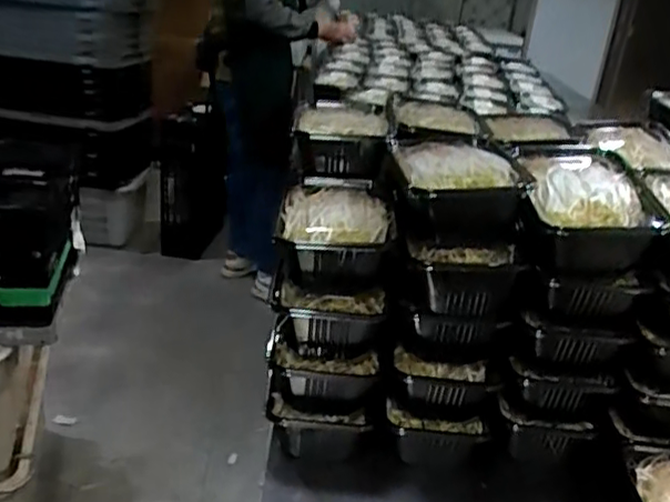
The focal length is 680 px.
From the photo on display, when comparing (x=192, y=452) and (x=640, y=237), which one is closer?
(x=640, y=237)

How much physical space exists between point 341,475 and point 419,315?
0.659ft

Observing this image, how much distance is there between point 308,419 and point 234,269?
1986 mm

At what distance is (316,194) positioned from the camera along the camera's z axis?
731 mm

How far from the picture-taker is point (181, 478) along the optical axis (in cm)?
180.8

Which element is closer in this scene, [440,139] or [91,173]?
[440,139]

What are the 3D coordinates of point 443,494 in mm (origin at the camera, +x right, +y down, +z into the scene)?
(116, 262, 733)

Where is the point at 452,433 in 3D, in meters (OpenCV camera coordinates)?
(0.121, 0.189, 0.704)

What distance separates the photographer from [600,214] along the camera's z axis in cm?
61.5

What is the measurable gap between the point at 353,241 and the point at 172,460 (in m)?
1.451

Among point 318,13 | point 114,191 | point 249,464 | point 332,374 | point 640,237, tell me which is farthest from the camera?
point 114,191

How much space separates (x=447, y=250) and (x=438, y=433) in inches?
7.85

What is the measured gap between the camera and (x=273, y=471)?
0.733 meters

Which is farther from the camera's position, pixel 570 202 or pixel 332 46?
pixel 332 46

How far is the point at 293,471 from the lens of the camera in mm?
726

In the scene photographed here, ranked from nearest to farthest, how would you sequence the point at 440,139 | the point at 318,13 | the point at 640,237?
1. the point at 640,237
2. the point at 440,139
3. the point at 318,13

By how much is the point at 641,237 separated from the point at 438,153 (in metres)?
0.214

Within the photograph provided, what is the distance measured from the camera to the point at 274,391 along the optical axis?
731 mm

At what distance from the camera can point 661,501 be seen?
63.7 cm

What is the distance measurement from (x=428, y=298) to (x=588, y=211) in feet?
0.541

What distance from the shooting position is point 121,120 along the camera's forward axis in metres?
2.493

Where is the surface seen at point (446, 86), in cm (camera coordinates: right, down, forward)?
(26.7, -39.5, 163.0)

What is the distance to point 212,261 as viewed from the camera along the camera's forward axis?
270.8 cm
